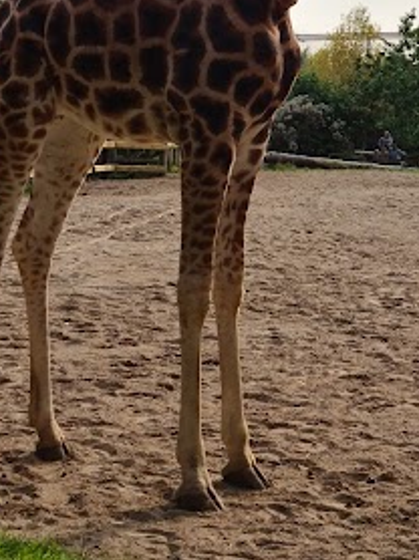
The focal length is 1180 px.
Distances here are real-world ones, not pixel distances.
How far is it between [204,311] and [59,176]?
1319mm

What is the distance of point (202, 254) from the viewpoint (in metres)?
5.01

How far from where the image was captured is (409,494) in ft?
17.0

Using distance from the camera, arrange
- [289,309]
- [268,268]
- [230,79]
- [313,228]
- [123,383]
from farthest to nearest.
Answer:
[313,228] → [268,268] → [289,309] → [123,383] → [230,79]

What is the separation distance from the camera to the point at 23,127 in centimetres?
554

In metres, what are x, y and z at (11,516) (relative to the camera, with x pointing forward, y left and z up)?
(4.88, 0.79, -0.93)

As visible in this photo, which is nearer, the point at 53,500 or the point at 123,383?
the point at 53,500

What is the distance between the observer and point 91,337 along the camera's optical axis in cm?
820

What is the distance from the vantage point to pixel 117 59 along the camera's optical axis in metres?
5.16

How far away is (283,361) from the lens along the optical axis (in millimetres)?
7646

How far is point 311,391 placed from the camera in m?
6.91

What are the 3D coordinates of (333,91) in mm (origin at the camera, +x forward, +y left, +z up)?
(34810, -3683, 5589)

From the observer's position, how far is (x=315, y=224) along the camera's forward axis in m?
14.9

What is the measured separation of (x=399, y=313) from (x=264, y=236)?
4459 millimetres

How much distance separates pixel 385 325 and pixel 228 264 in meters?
3.69

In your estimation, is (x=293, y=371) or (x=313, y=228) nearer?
(x=293, y=371)

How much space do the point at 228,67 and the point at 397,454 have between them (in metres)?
2.08

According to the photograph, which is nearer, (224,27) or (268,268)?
(224,27)

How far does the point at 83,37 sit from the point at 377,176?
63.8 feet

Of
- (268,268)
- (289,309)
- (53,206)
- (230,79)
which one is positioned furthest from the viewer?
(268,268)

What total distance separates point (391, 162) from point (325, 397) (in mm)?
25331

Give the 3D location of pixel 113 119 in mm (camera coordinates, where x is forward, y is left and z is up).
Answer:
(5335, 434, 723)

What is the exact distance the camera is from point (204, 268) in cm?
503
